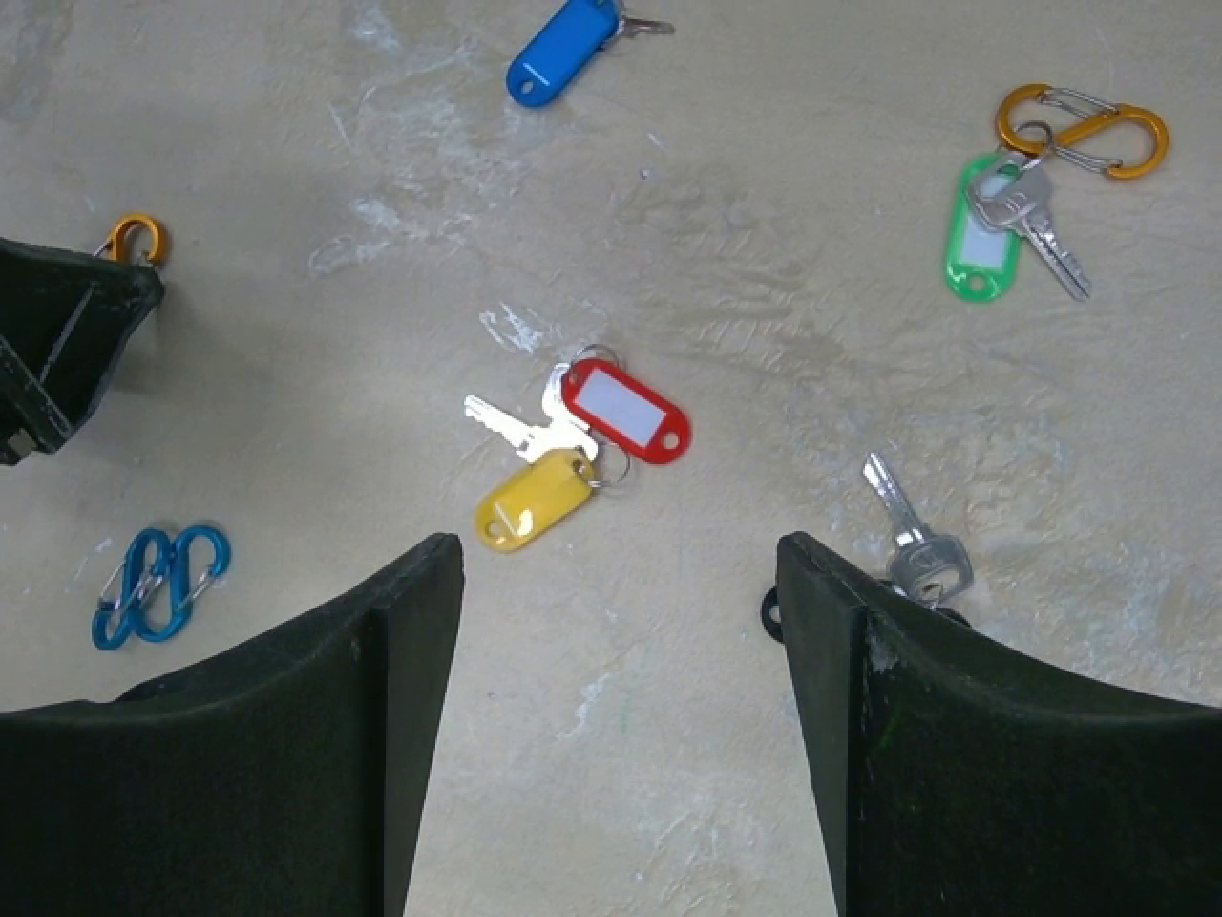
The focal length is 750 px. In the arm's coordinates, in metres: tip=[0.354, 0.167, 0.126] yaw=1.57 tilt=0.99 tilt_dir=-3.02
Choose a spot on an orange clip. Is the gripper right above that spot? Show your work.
Orange clip: at (1100, 115)
Spot straight below the gripper: (683, 540)
Error right in the picture ≈ 0.137 m
Error up in the picture ≈ 0.135 m
Picture right, in the arm's axes = (cos(yaw), sin(yaw)) = (cos(1.57), sin(1.57)) = (0.001, 1.000)
Picture up, in the arm's axes = (-sin(yaw), cos(yaw)) = (-1.000, 0.001)
Move = error right × picture right + error up × picture up = 0.137 × (0.001, 1.000) + 0.135 × (-1.000, 0.001) = (-0.135, 0.137) m
New position = tip + move = (0.354, 0.167) + (-0.135, 0.137) = (0.219, 0.304) m
Length of the move = √((-0.135)² + 0.137²) = 0.192 m
Lined up (within 0.02 m)? 0.192 ≥ 0.02, so no
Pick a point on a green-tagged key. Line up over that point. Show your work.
Green-tagged key: at (982, 256)
Spot straight below the gripper: (683, 540)
Error right in the picture ≈ 0.100 m
Error up in the picture ≈ 0.092 m
Picture right, in the arm's axes = (cos(yaw), sin(yaw)) = (cos(1.57), sin(1.57)) = (0.001, 1.000)
Picture up, in the arm's axes = (-sin(yaw), cos(yaw)) = (-1.000, 0.001)
Move = error right × picture right + error up × picture up = 0.100 × (0.001, 1.000) + 0.092 × (-1.000, 0.001) = (-0.092, 0.100) m
New position = tip + move = (0.354, 0.167) + (-0.092, 0.100) = (0.262, 0.267) m
Length of the move = √((-0.092)² + 0.100²) = 0.136 m
Lined up already (within 0.02 m)? 0.136 ≥ 0.02, so no
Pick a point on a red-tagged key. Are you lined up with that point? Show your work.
Red-tagged key: at (600, 392)
Spot straight below the gripper: (683, 540)
Error right in the picture ≈ -0.027 m
Error up in the picture ≈ 0.052 m
Picture right, in the arm's axes = (cos(yaw), sin(yaw)) = (cos(1.57), sin(1.57)) = (0.001, 1.000)
Picture up, in the arm's axes = (-sin(yaw), cos(yaw)) = (-1.000, 0.001)
Move = error right × picture right + error up × picture up = -0.027 × (0.001, 1.000) + 0.052 × (-1.000, 0.001) = (-0.052, -0.027) m
New position = tip + move = (0.354, 0.167) + (-0.052, -0.027) = (0.302, 0.140) m
Length of the move = √((-0.052)² + (-0.027)²) = 0.059 m
Lined up (within 0.02 m)? 0.059 ≥ 0.02, so no
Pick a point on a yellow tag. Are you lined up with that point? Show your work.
Yellow tag: at (548, 488)
Spot straight below the gripper: (683, 540)
Error right in the picture ≈ -0.046 m
Error up in the picture ≈ 0.019 m
Picture right, in the arm's axes = (cos(yaw), sin(yaw)) = (cos(1.57), sin(1.57)) = (0.001, 1.000)
Picture up, in the arm's axes = (-sin(yaw), cos(yaw)) = (-1.000, 0.001)
Move = error right × picture right + error up × picture up = -0.046 × (0.001, 1.000) + 0.019 × (-1.000, 0.001) = (-0.019, -0.046) m
New position = tip + move = (0.354, 0.167) + (-0.019, -0.046) = (0.335, 0.121) m
Length of the move = √((-0.019)² + (-0.046)²) = 0.050 m
Lined up (within 0.02 m)? 0.050 ≥ 0.02, so no
